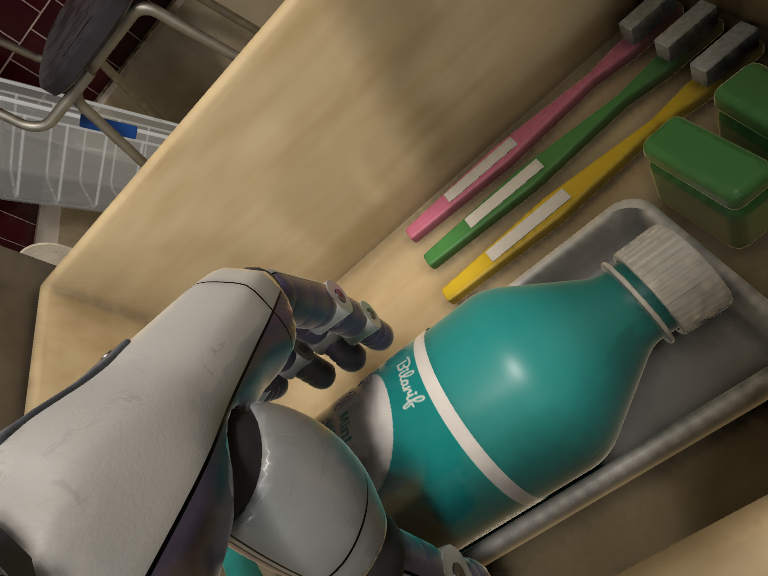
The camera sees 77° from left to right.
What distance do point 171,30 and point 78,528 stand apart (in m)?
1.702

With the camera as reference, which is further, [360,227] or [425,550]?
[360,227]

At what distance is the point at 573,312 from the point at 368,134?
0.151 meters

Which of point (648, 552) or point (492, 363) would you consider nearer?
point (492, 363)

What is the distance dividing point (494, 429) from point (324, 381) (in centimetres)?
9.2

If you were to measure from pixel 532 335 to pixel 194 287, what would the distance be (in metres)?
0.104

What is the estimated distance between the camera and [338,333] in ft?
0.635

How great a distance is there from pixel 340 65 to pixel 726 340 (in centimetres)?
20.0

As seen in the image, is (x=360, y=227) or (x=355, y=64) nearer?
(x=355, y=64)

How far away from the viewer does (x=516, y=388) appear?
0.151 m

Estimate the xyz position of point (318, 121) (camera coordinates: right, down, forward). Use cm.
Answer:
(-3.3, -8.4, 24.1)

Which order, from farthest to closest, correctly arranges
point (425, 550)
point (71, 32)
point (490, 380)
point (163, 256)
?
point (71, 32), point (163, 256), point (490, 380), point (425, 550)

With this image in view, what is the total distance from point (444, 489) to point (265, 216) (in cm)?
17.7

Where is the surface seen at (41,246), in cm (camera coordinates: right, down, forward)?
(-76.7, -9.3, 107.5)

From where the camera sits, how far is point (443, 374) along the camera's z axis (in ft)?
0.539

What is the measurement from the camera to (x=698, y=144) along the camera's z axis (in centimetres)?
17.5

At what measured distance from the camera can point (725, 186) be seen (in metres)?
0.165

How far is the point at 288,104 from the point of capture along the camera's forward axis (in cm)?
22.9

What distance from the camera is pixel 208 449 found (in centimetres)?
8.2

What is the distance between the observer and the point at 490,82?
262 mm

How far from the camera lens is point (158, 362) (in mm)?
92

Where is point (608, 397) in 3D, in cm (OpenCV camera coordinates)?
(7.2, 3.5, 15.4)

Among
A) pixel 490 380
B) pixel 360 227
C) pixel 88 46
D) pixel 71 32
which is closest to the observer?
pixel 490 380
